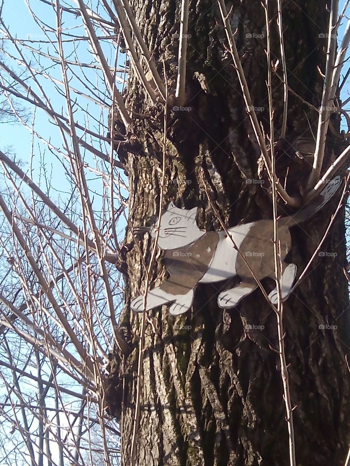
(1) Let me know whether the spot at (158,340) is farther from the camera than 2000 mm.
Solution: No.
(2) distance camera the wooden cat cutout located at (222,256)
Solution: Approximately 168.1 cm.
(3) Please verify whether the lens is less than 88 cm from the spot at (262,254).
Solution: No.
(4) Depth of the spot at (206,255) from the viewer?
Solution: Approximately 169.0 cm.
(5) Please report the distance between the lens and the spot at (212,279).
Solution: Approximately 166.1 cm.
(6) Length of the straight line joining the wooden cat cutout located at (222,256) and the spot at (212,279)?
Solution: Approximately 6.7 cm.
